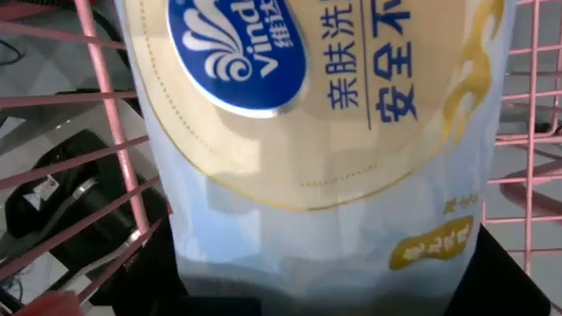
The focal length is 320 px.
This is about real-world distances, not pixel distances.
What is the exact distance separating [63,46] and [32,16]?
0.085 meters

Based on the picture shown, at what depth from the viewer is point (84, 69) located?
0.829 m

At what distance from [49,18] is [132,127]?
0.439 m

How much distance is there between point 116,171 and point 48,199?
21.8 centimetres

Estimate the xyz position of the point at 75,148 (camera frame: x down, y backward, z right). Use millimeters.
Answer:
(-19, -646, -414)

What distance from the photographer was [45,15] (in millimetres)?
779

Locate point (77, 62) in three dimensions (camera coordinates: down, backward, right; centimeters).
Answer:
(-24.6, -82.5, -52.4)

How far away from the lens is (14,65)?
33.56 inches

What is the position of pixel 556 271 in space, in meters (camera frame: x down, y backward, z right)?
(0.279, -0.785, 0.675)

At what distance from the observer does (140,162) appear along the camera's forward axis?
624 mm

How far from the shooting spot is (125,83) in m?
0.821

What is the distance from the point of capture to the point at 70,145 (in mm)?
652

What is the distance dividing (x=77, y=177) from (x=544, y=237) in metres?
1.070

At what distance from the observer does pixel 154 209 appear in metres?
0.638

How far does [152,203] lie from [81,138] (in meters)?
0.186

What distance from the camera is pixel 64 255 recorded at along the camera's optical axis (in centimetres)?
70.0

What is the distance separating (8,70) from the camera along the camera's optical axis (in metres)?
0.859

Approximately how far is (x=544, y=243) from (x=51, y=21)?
4.296ft
